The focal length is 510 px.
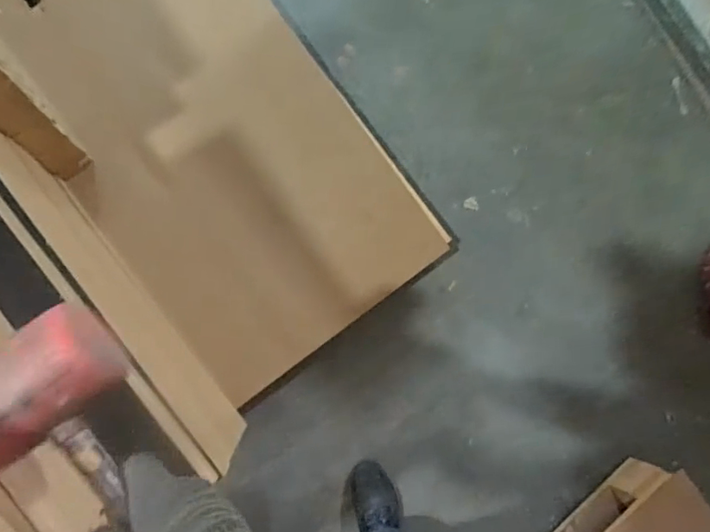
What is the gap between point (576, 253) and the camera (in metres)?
1.26

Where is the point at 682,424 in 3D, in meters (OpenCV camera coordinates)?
(0.937, 0.454, 1.391)

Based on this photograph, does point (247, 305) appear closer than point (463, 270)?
Yes

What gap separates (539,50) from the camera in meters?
1.41

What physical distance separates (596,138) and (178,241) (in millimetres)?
1006

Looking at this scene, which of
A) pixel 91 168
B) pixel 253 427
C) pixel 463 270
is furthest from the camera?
pixel 463 270

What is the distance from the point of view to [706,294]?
130.2cm

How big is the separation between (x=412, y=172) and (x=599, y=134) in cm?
47.4

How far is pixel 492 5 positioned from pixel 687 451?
133.4cm

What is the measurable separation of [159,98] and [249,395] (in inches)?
23.82

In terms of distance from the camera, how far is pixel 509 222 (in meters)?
1.27

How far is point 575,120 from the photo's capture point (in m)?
1.30

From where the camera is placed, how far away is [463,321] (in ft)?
4.11

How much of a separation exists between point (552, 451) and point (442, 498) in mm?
309

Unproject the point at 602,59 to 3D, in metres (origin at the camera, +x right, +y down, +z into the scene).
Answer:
(0.669, -0.549, 1.424)

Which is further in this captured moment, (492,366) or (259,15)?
(492,366)

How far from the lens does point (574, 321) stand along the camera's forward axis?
127.2cm

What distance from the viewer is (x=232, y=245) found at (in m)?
1.03

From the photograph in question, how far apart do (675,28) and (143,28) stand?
4.221 feet

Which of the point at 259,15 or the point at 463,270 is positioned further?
the point at 463,270

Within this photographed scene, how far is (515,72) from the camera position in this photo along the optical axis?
132.2 centimetres

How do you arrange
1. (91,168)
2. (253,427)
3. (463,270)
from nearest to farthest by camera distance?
(91,168) → (253,427) → (463,270)

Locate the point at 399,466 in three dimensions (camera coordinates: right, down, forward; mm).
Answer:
(104, 464, 1128)
